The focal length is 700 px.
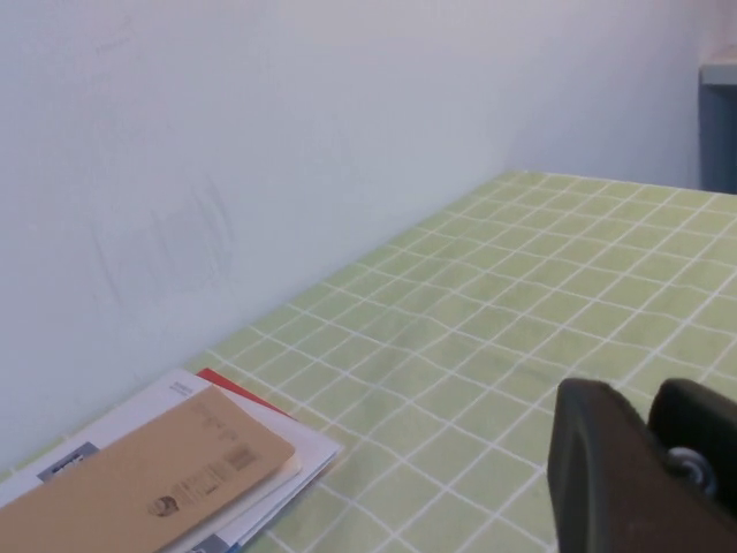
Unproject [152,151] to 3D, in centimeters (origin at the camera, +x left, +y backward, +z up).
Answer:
(17.8, -59.8, 11.4)

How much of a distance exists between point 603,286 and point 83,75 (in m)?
0.466

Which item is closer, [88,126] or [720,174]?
[88,126]

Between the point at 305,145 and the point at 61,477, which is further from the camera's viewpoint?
the point at 305,145

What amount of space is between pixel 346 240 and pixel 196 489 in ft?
1.229

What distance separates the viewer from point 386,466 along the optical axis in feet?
1.586

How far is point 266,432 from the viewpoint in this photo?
490 millimetres

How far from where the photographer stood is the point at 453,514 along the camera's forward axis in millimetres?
434

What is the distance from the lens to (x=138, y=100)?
578 millimetres

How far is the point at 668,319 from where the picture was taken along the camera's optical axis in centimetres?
55.6

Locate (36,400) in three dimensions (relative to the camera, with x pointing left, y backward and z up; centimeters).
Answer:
(27.3, -59.1, -9.6)

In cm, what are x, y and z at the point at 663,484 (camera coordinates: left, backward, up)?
(-3.5, -8.1, -2.3)

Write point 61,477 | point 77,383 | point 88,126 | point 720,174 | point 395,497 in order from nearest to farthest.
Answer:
point 395,497, point 61,477, point 88,126, point 77,383, point 720,174

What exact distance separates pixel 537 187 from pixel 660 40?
1.404 feet

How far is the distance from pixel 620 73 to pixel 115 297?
2.609 feet

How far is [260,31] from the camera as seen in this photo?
0.633 m

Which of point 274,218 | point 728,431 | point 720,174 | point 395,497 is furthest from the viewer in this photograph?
point 720,174

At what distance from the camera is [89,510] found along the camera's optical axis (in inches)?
18.07

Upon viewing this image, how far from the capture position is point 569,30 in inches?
36.38

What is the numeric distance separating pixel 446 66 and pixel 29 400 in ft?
1.804

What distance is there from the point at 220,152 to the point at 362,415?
27.6 centimetres

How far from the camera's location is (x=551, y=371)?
0.533m

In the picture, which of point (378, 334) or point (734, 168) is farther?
point (734, 168)
